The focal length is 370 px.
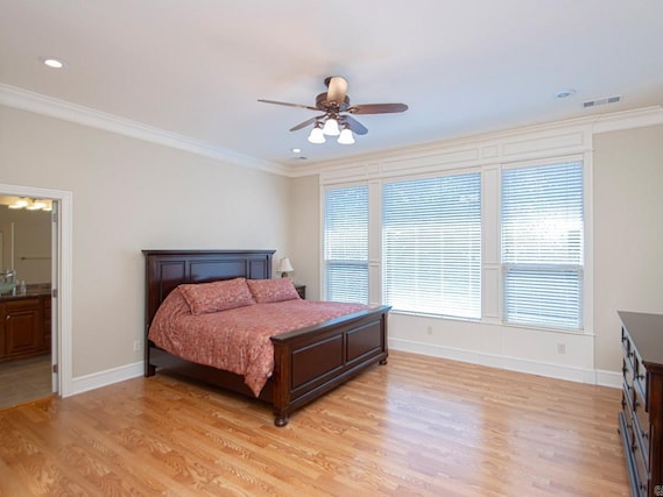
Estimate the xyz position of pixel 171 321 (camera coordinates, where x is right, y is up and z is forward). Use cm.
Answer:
(-170, -78, 394)

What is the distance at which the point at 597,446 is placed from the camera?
261 cm

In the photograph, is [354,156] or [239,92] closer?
[239,92]

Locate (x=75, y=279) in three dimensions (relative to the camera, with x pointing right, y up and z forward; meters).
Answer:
(-2.55, -0.31, 3.71)

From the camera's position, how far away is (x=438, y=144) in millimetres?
4767

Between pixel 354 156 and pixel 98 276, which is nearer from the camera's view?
pixel 98 276

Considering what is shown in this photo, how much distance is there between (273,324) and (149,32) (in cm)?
245

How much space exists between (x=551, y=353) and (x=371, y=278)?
96.6 inches

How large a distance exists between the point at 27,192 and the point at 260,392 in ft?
9.17

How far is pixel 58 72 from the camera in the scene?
297 centimetres

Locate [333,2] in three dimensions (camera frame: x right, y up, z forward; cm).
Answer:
(2, 140, 209)

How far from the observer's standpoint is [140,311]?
4.28m

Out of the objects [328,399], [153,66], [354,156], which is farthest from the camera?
[354,156]

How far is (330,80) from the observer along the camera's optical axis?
2909 mm

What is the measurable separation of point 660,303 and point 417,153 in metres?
3.11

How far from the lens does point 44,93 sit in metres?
3.37

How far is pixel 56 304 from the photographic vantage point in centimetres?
365

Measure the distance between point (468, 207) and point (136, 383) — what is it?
4.38 meters

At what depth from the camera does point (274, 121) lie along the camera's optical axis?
403 centimetres

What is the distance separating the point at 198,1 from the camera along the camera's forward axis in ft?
6.88

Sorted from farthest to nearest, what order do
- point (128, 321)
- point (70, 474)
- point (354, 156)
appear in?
point (354, 156) > point (128, 321) > point (70, 474)

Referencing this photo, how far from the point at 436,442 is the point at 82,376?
3472mm

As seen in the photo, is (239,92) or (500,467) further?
(239,92)
